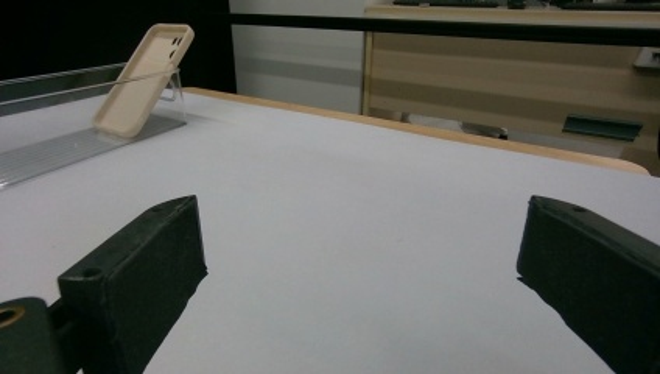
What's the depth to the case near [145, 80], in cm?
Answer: 40.8
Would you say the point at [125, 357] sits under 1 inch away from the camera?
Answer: No
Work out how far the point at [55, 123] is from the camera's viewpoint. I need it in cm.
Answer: 35.2
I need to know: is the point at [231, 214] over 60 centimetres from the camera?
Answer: No
